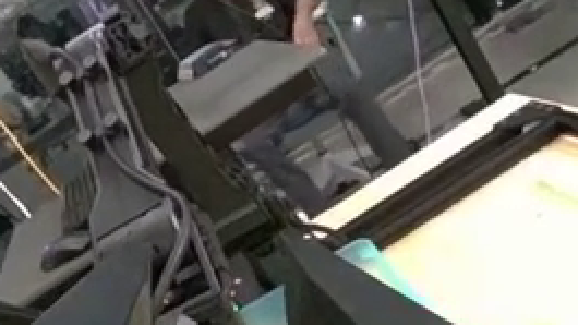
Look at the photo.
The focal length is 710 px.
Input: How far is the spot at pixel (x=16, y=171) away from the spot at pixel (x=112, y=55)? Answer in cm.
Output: approx. 335.2 centimeters
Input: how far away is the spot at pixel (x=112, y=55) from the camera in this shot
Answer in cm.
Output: approx. 55.6 centimeters
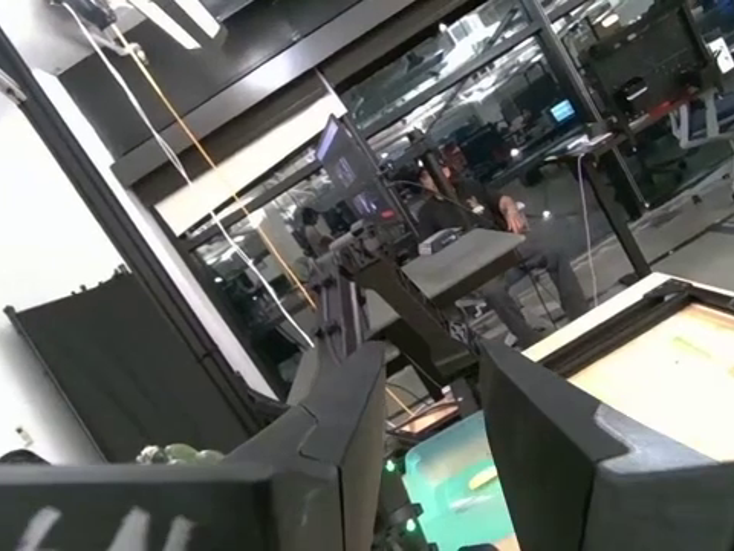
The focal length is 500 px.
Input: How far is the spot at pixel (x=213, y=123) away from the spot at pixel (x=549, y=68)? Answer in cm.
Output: approx. 248.0 centimeters
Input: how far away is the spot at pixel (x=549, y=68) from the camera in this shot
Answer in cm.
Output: approx. 353.4 centimeters
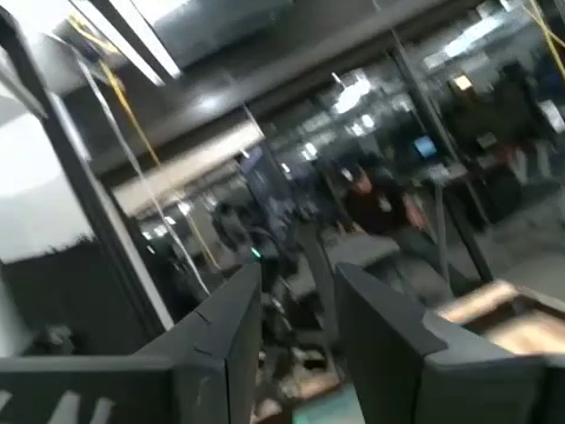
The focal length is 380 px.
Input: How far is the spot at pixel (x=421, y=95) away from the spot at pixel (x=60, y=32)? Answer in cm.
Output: approx. 314.2 centimeters
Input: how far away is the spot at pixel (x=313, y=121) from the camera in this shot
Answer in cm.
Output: approx. 376.8 centimeters
